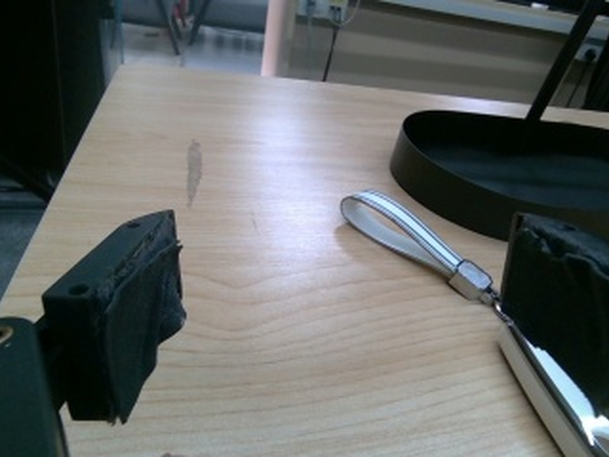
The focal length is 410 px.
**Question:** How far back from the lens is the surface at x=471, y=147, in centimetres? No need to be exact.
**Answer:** 38

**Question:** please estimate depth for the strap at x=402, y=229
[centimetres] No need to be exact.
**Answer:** 22

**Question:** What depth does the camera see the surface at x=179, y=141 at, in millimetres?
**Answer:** 299

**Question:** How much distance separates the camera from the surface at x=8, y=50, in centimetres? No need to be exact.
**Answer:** 106

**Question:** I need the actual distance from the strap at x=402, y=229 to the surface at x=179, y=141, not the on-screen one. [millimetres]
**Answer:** 175

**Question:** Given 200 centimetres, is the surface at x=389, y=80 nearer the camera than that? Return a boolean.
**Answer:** true

